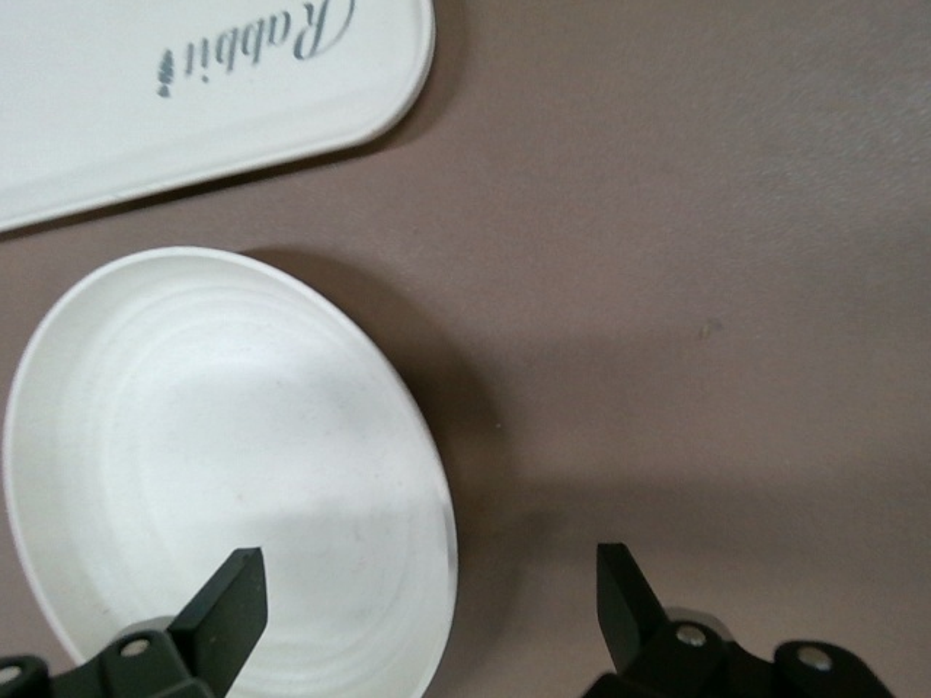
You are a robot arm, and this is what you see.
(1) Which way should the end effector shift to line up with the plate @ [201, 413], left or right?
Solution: left
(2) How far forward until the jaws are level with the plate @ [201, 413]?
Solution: around 6.0 cm
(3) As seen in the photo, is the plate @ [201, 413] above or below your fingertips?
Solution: above
